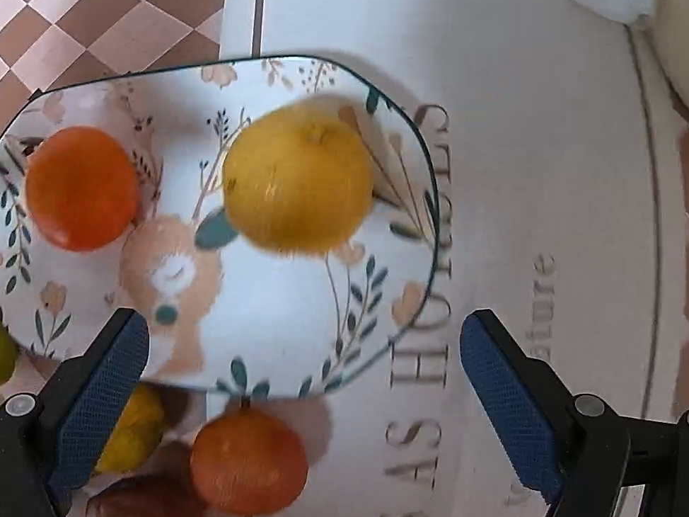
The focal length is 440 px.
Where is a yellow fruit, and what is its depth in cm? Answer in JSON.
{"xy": [298, 185], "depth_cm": 15.7}
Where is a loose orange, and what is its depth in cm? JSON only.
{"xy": [249, 461], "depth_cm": 16.2}
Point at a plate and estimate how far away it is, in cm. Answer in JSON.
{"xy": [277, 351], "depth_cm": 19.8}
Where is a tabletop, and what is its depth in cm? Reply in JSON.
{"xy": [553, 11], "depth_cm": 20.7}
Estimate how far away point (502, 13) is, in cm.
21.3
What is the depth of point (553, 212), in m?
0.196
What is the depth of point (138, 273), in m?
0.225
